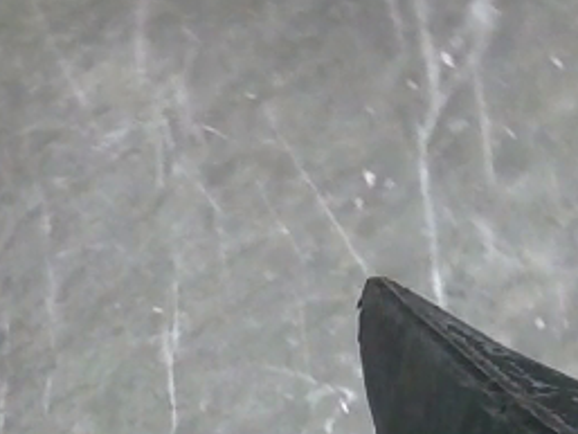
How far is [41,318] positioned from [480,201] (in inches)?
9.10

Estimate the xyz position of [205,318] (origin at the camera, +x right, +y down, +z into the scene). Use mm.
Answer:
(-43, 51, 451)

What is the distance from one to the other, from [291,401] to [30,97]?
0.210 metres

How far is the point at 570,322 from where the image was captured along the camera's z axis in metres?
0.429

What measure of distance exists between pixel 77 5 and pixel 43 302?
16.1cm

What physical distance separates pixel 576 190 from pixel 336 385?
0.475 ft

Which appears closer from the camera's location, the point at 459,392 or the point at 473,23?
the point at 459,392

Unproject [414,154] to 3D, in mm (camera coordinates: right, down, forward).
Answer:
(59, -31, 437)

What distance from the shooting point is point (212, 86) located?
450 mm

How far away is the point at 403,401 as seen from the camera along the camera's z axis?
0.445 feet

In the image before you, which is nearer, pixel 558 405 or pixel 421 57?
pixel 558 405

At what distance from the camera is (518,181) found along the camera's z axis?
43.1 centimetres

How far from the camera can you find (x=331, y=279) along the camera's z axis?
0.442 meters

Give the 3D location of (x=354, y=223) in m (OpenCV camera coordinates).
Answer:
(0.030, 0.003, 0.441)

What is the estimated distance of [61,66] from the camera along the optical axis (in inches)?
18.11

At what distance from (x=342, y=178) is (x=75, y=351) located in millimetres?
167

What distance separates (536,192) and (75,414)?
0.840 ft

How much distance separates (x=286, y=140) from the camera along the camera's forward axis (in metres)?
0.445

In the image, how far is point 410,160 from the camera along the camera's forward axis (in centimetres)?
43.7

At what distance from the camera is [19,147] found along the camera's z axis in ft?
1.519

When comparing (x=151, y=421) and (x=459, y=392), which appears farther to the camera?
(x=151, y=421)
